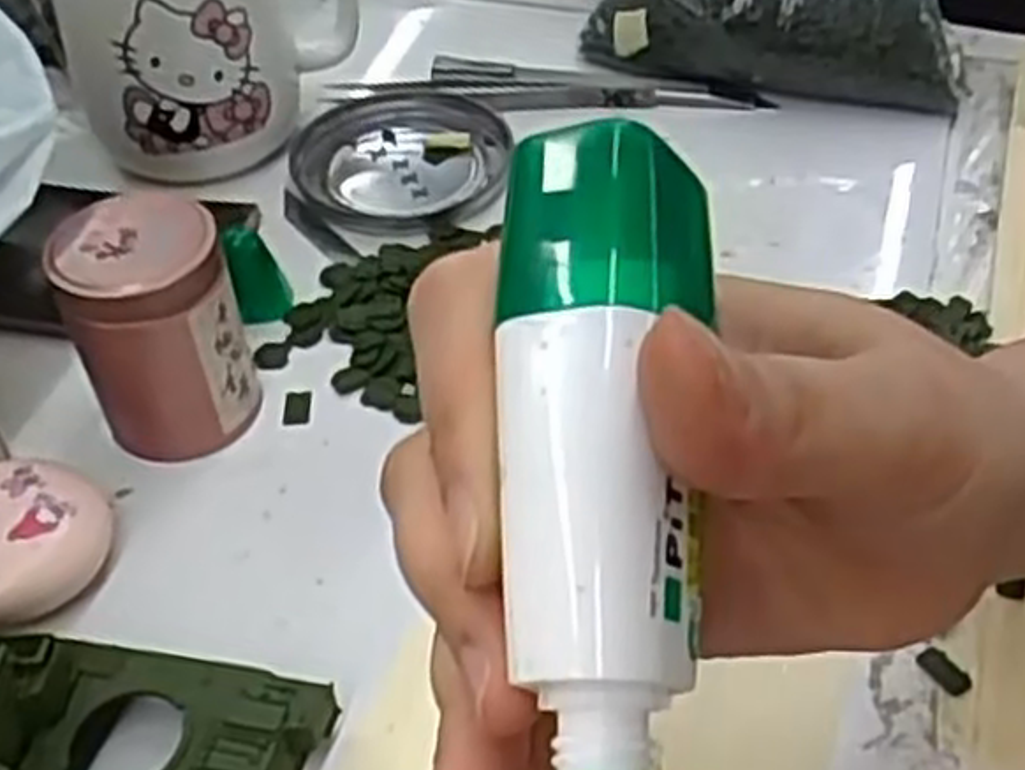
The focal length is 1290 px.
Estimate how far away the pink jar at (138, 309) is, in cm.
36.5
